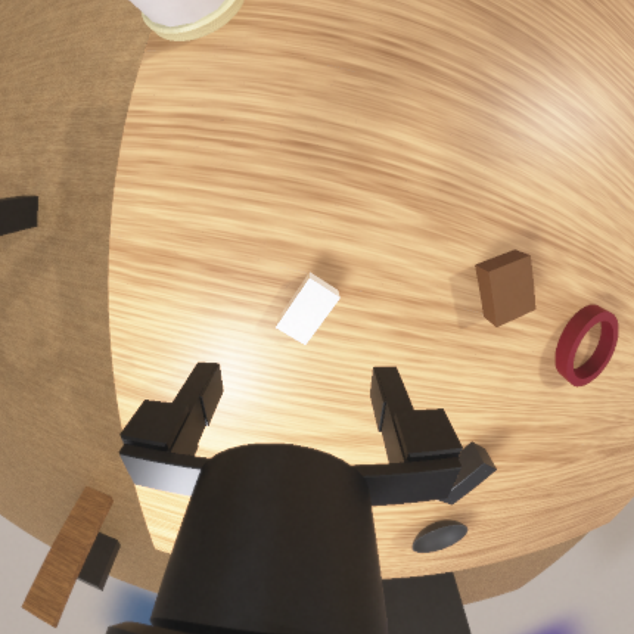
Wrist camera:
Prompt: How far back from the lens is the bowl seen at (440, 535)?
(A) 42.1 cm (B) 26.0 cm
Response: (A) 42.1 cm

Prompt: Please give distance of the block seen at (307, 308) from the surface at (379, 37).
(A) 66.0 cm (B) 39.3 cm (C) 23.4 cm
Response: (C) 23.4 cm

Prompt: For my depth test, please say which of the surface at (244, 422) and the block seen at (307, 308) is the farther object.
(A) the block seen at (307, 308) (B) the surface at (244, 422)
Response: (B) the surface at (244, 422)

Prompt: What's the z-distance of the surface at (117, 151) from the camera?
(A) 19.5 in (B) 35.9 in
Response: (B) 35.9 in

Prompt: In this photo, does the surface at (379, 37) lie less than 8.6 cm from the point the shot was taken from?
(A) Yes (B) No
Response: (B) No

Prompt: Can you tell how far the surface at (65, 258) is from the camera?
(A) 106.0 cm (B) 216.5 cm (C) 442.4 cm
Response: (A) 106.0 cm

